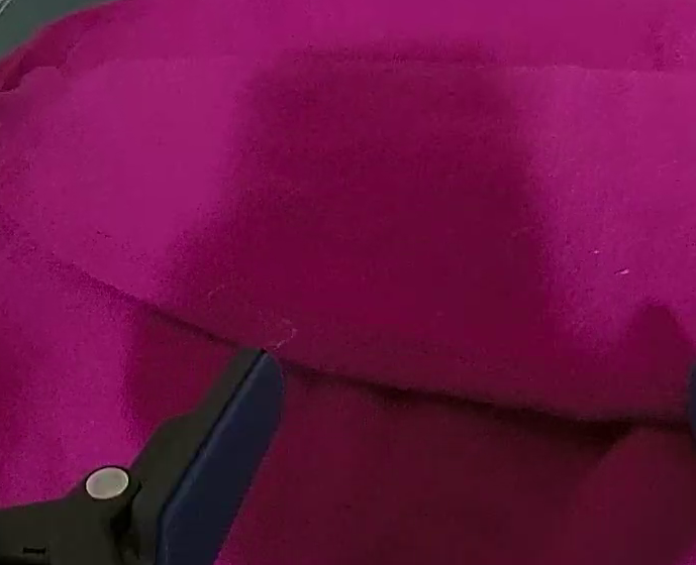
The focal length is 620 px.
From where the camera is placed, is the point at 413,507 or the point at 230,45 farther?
the point at 230,45

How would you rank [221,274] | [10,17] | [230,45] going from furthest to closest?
[10,17] → [230,45] → [221,274]

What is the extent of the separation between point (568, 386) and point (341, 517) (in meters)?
0.060

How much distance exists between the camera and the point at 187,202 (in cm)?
18.0

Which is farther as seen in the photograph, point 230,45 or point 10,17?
point 10,17

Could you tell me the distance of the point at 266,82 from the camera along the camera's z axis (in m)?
0.189

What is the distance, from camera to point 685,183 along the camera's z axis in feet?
0.445

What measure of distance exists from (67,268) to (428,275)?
0.119m

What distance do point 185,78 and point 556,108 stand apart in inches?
4.82

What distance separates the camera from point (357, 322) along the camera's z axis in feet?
0.501

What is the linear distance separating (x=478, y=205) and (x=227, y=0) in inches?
6.58

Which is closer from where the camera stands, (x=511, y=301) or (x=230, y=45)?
(x=511, y=301)

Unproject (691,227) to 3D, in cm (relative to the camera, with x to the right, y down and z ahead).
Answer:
(8.1, -1.1, 13.1)

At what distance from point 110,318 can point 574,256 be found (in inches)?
5.16

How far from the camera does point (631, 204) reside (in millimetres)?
139

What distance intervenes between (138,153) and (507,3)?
14.5 cm

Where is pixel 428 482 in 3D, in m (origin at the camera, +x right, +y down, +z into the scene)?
(0.017, 0.047, 0.139)

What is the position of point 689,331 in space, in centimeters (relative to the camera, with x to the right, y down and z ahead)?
(7.5, 1.3, 12.5)

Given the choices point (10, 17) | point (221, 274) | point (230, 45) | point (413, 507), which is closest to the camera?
point (413, 507)

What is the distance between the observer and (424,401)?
147 mm

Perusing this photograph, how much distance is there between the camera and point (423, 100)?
0.169 m

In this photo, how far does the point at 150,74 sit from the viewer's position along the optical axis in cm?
20.5

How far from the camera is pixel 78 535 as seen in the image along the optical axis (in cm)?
7.3
